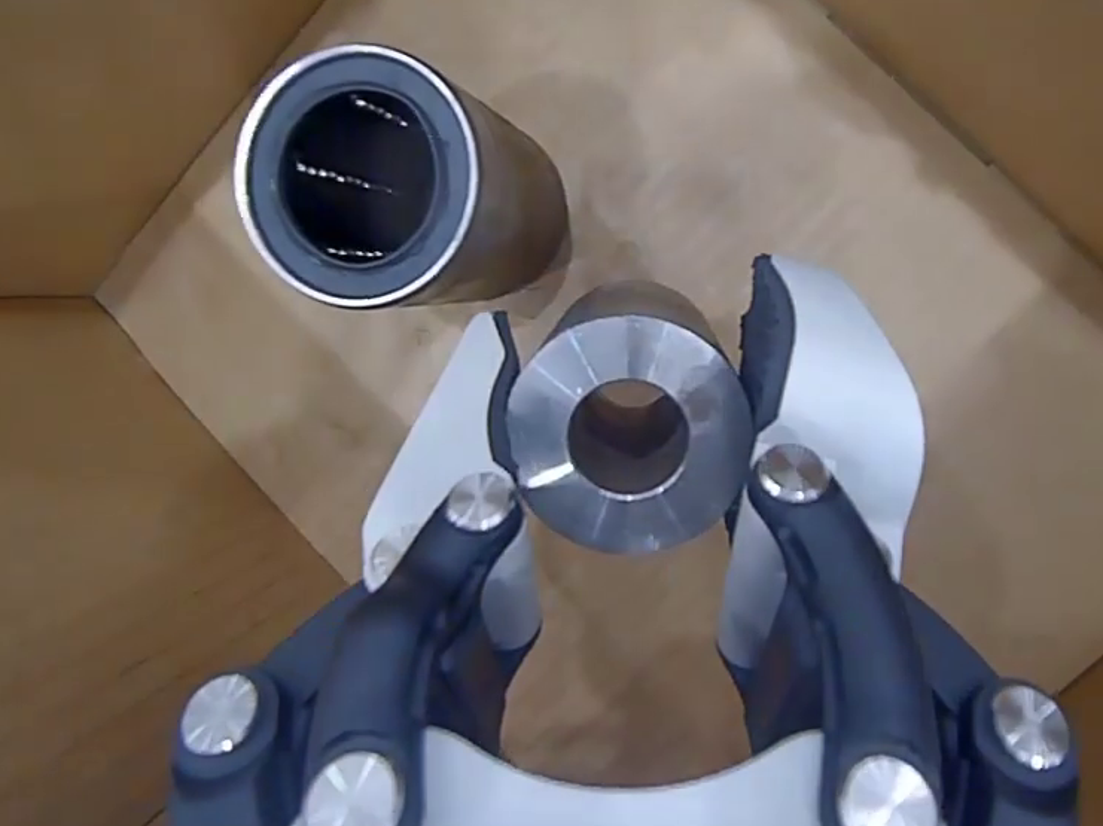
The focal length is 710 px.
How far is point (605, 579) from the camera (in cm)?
20.3
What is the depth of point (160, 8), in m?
0.171
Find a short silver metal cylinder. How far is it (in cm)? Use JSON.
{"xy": [375, 182], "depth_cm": 15.2}
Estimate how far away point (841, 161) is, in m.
0.188
